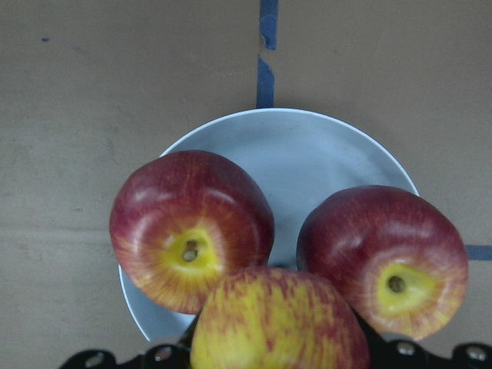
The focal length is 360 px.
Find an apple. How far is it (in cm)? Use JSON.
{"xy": [192, 218], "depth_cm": 15.3}
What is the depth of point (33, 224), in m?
0.23
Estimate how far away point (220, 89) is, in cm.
20.8
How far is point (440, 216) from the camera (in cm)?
16.3
